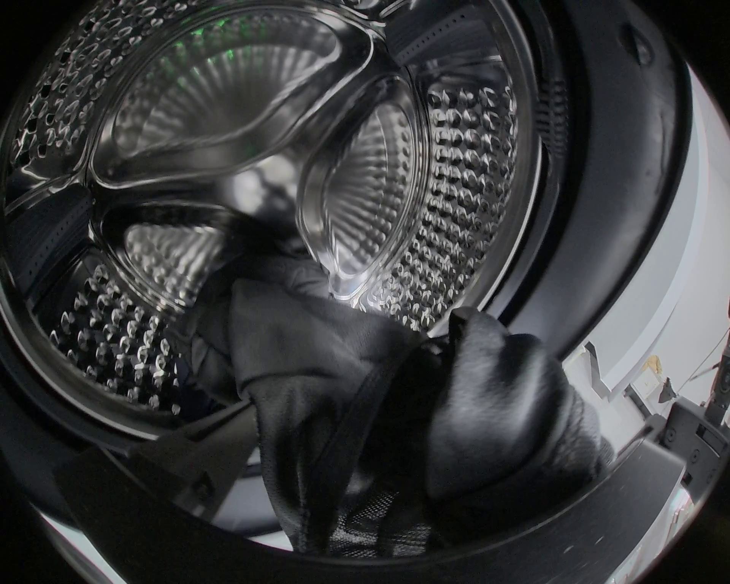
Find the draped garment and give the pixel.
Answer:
[456, 427]

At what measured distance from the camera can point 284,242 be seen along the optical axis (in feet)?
0.81

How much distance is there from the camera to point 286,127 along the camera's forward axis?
0.16m

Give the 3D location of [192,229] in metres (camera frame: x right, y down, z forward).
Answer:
(-0.224, -0.081, 0.200)

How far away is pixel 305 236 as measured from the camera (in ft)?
0.84

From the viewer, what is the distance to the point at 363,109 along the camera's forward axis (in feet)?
0.60

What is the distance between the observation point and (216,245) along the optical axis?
228 mm

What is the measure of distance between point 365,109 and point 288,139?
0.323ft

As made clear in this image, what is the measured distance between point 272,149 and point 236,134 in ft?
0.14

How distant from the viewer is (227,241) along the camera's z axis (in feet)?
0.75

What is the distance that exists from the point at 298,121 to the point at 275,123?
0.081 ft

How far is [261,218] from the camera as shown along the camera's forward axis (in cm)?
21.7

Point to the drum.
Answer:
(227,115)

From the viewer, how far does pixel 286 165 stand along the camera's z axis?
19.1 centimetres

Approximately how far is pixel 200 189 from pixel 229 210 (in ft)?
0.14

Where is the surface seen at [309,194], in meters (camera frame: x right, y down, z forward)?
(-0.068, -0.120, 0.226)
